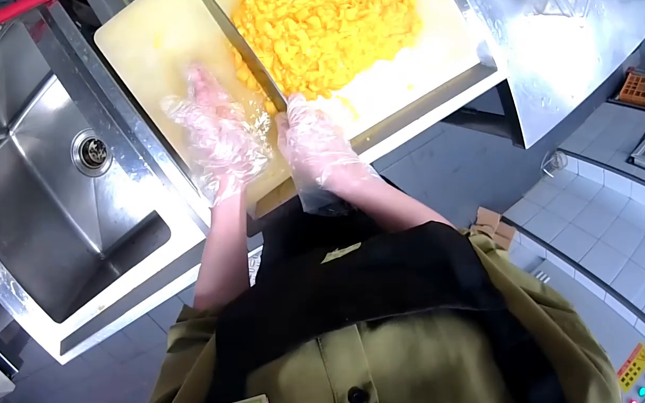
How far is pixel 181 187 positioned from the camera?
403mm

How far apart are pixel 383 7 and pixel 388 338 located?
39.3 cm

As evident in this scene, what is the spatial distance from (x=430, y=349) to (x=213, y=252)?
253 millimetres

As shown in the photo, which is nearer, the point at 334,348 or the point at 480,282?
the point at 334,348

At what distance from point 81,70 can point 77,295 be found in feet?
1.578

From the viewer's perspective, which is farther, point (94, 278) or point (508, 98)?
point (94, 278)

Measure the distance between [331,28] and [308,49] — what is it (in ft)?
0.139

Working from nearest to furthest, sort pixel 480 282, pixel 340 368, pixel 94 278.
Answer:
pixel 340 368
pixel 480 282
pixel 94 278

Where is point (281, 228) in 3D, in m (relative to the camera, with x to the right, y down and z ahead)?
(-0.054, 0.035, 0.435)

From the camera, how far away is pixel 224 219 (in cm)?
35.1

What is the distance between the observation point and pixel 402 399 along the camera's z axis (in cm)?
17.6

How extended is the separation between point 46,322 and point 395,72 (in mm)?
740

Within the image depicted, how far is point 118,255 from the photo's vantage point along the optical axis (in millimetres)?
688

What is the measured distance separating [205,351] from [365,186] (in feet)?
0.728

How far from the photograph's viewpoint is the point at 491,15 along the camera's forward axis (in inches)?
16.51

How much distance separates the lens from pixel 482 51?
17.52 inches

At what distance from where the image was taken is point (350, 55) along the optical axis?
1.290 ft

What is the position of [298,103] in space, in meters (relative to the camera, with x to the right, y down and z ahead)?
(-0.025, -0.109, 0.352)

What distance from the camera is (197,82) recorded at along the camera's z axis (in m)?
0.322

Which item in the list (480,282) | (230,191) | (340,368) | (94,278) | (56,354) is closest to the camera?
(340,368)

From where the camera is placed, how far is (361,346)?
20.1cm

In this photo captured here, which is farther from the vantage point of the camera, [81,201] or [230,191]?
[81,201]

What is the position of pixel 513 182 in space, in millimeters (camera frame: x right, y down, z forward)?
(1069, -110, 1593)
